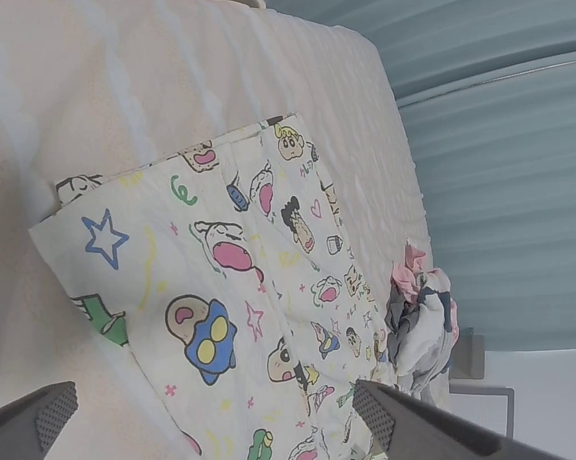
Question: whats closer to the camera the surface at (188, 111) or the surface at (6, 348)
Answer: That would be the surface at (6, 348).

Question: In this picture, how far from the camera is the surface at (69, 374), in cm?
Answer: It's about 10.3cm away.

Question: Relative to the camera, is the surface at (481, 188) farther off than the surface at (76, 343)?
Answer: yes

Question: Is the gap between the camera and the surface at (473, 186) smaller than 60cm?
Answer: no

